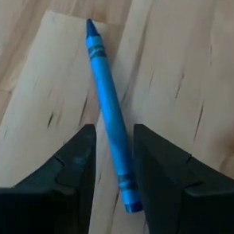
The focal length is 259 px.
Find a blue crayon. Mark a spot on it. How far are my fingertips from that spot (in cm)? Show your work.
Where the fingertips would meet: at (117, 138), depth ≈ 11.0 cm
Blue crayon: at (106, 107), depth ≈ 11.8 cm
Ahead = object depth - fingertip depth = 11.8 - 11.0 = 0.8 cm
Right of the fingertips ≈ -0.4 cm
Down from the fingertips ≈ -1.3 cm
Distance = √(ahead² + right² + down²) = √(0.8² + (-0.4)² + (-1.3)²) = 1.6 cm
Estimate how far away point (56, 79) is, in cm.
12.9
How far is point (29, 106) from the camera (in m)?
0.125
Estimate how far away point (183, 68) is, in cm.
12.8
